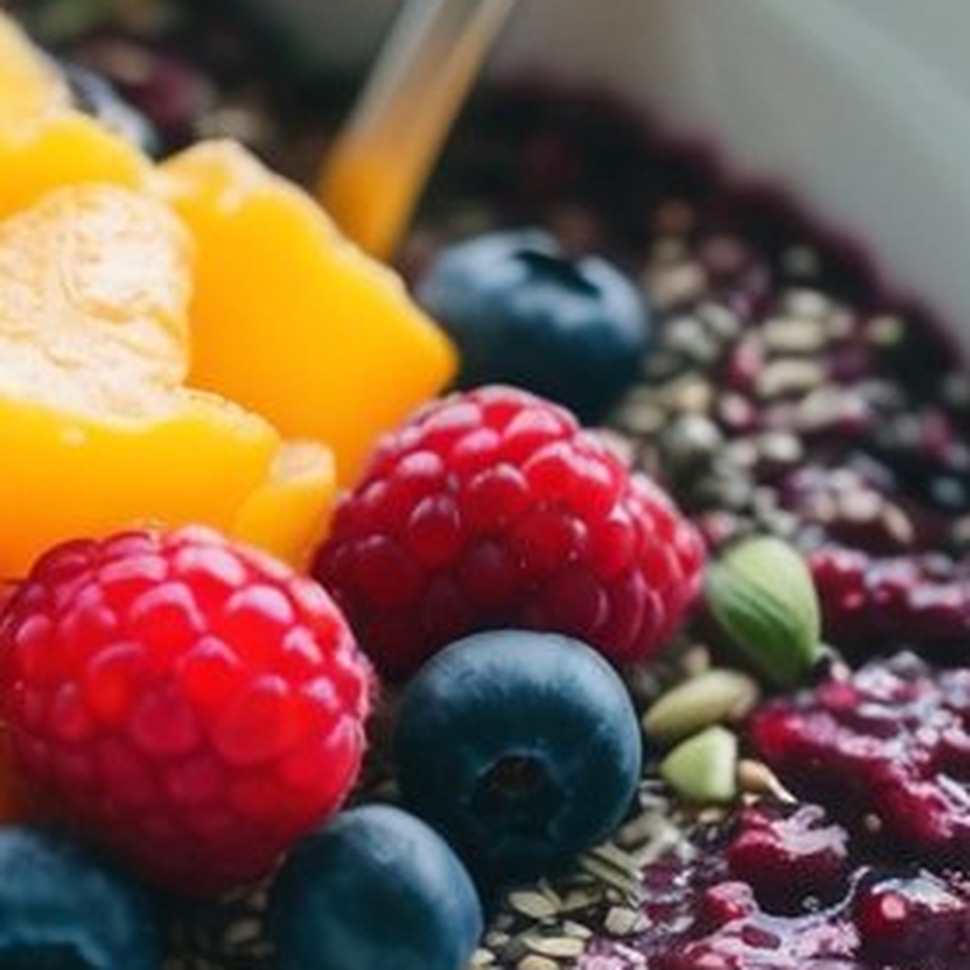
the raspberry at (180, 698) est. width:
0.8 in.
estimated depth of the yellow mango piece at (50, 386):
15.5 in.
the raspberry at (180, 698) observed depth:
14.7 in.
